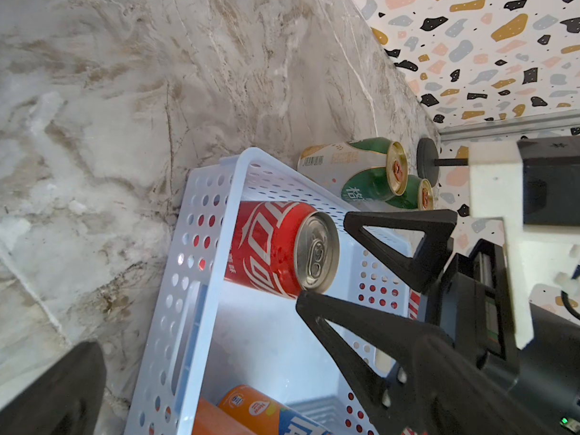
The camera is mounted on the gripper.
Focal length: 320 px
vertical offset, wrist-cam image, gripper line to the orange can at 264,416
[cm] Format: JSON Positive means up.
=> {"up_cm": -19.5}
What is the projected distance from the fingertips to the red can at 284,257 along the approach direction (cm)? Format: JSON
=> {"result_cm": 9.9}
Could you work out how far sideways the hand needs to shift to line up with the orange can at 264,416 (cm)? Format: JSON Count right as positive.
=> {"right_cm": 0.6}
If the end effector travels 6cm straight along where it's pointed, does it stop short of the orange can at 264,416? Format: JSON
=> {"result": true}
Is the pointing axis of your fingers within 2cm of the red can at 284,257? Format: JSON
=> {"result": false}
How far are the tips of the gripper jaws from the dark green-and-white aluminium can at 360,170 (cm)? Format: JSON
=> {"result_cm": 26.2}
